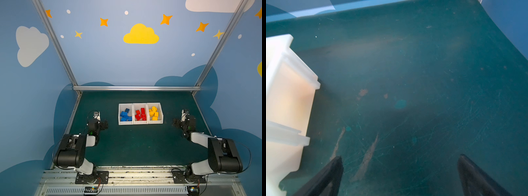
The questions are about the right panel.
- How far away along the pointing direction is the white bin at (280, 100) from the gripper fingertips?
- 6 cm.
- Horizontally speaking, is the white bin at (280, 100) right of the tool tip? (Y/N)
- N.
